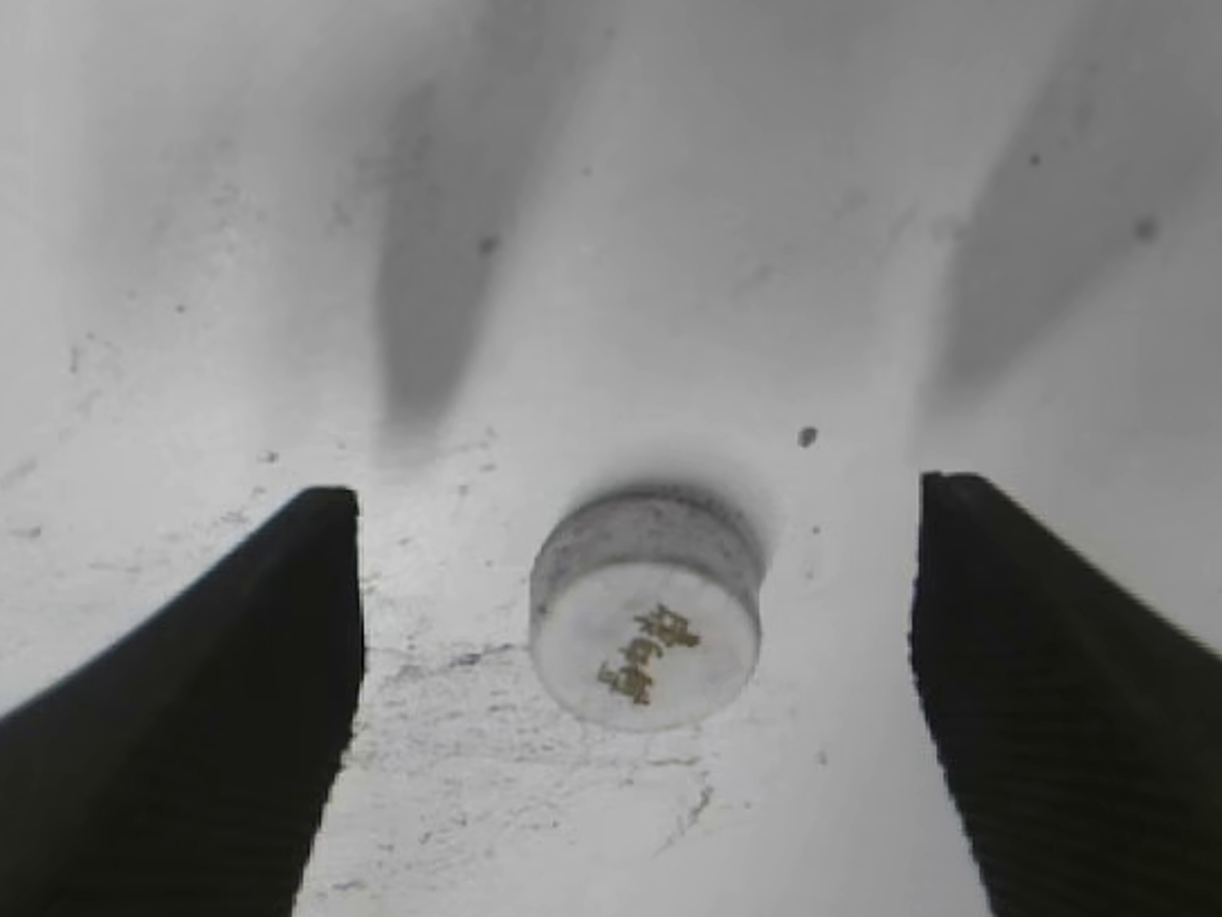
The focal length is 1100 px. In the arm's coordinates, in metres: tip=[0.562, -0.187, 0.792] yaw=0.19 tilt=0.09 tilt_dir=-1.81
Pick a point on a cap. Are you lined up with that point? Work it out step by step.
Cap: pixel (648, 610)
Going straight down, the gripper lands at: (648, 489)
Gap right in the picture ≈ 0.000 m
Gap up in the picture ≈ -0.012 m
Picture right, in the arm's axes = (cos(yaw), sin(yaw)) = (cos(0.19), sin(0.19)) = (0.982, 0.189)
Picture up, in the arm's axes = (-sin(yaw), cos(yaw)) = (-0.189, 0.982)
Move = gap right × picture right + gap up × picture up = 0.000 × (0.982, 0.189) + (-0.012) × (-0.189, 0.982) = (0.002, -0.012) m
Goal = tip + move = (0.562, -0.187) + (0.002, -0.012) = (0.564, -0.199) m
Length of the move = √(0.002² + (-0.012)²) = 0.012 m
Lined up (within 0.02 m)? 0.012 < 0.02, so yes
